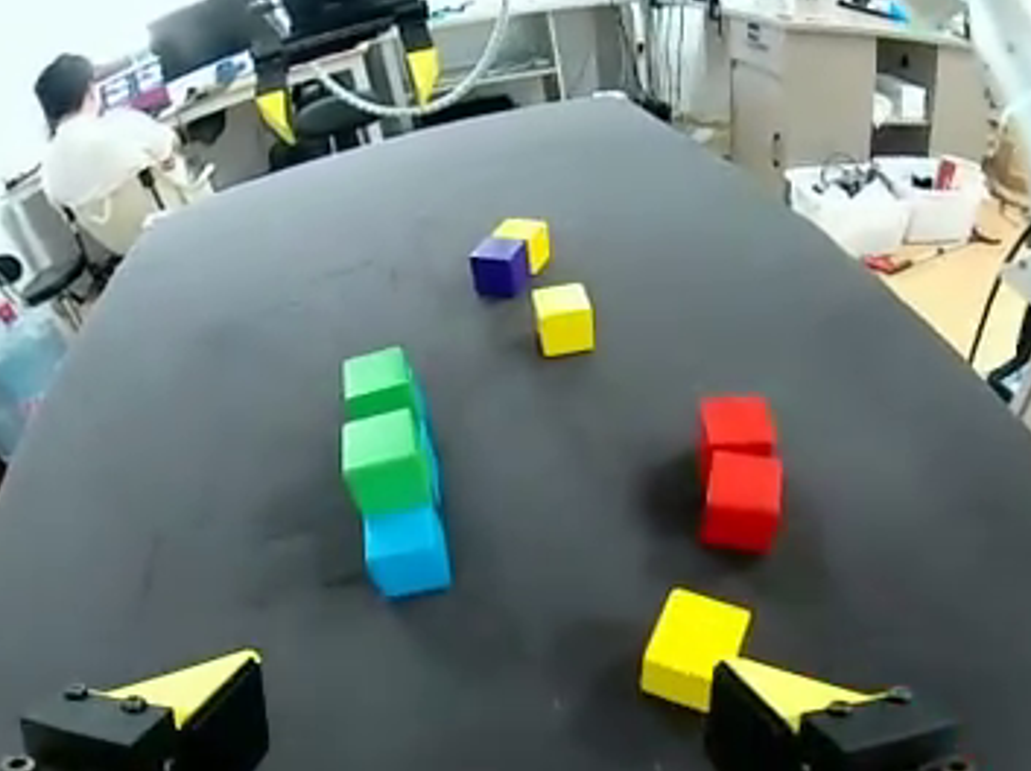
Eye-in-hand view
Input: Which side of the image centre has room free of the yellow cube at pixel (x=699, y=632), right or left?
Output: left
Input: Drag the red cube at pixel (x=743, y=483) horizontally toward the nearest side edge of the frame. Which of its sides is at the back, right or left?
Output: left
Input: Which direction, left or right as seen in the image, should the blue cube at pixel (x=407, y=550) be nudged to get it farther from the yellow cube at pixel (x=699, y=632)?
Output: left
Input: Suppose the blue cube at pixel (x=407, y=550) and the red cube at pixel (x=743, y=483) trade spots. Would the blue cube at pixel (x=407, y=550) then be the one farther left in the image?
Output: no
